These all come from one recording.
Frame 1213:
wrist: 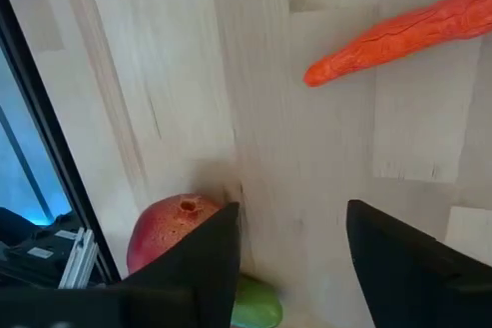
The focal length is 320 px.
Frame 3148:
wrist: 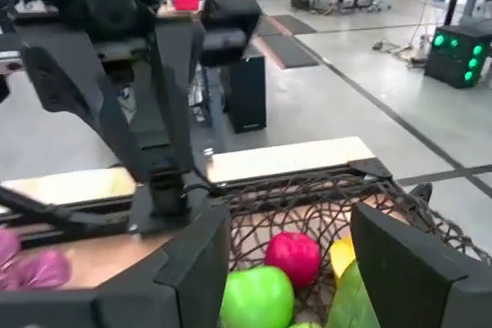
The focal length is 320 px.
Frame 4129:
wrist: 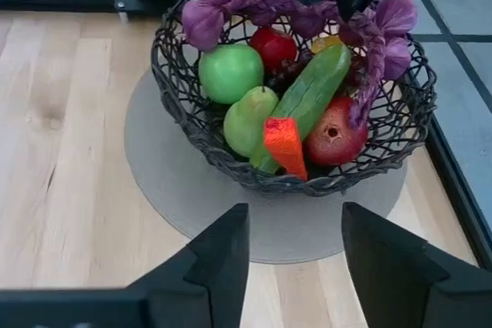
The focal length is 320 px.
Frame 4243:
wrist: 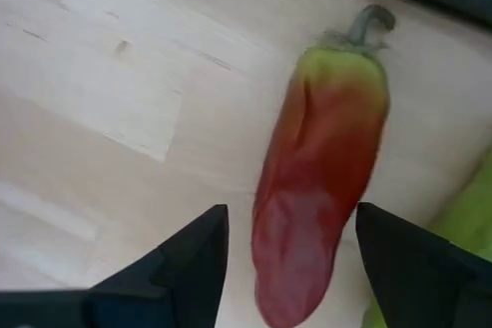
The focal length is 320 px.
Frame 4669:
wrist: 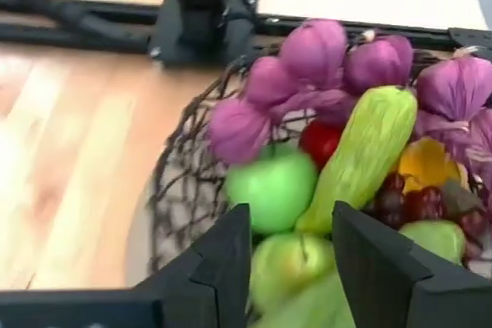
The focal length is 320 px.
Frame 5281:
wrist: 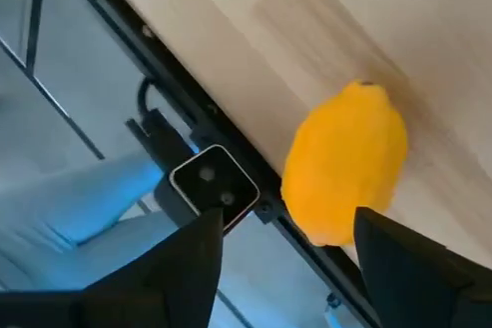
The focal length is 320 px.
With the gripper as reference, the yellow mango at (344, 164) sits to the right.
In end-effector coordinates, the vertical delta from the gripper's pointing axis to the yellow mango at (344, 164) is 1.4 cm up.
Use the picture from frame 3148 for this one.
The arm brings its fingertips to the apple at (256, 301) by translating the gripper 1.7 cm left, 18.0 cm down and 15.4 cm forward.
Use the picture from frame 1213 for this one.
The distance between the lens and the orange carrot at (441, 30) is 14.2 cm.
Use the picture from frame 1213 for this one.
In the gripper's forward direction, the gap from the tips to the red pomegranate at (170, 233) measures 8.9 cm.
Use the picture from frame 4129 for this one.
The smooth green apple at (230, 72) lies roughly 28.6 cm from the fingertips.
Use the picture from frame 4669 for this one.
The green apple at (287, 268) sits 12.0 cm from the gripper's fingertips.
